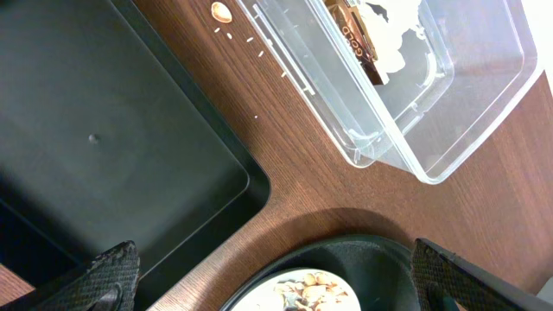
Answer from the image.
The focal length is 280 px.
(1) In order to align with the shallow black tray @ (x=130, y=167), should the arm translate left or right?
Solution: Left
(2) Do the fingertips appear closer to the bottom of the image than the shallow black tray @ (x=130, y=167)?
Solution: Yes
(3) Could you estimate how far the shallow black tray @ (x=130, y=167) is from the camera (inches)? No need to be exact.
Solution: 10 in
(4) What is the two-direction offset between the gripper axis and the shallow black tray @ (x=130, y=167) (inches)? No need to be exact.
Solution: Left: 5 in; down: 2 in
